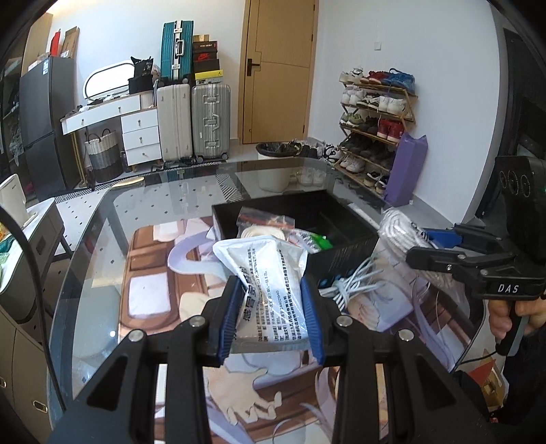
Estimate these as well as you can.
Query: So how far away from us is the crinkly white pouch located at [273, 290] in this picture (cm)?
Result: The depth is 11.7 centimeters.
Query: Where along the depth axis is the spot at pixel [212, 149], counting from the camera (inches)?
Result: Roughly 69.7 inches.
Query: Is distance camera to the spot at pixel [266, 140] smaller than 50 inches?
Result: no
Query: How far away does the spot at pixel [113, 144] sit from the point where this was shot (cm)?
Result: 141.8 centimeters, roughly.
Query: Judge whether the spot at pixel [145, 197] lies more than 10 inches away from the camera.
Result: yes
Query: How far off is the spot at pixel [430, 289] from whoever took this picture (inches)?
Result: Maybe 9.6 inches.
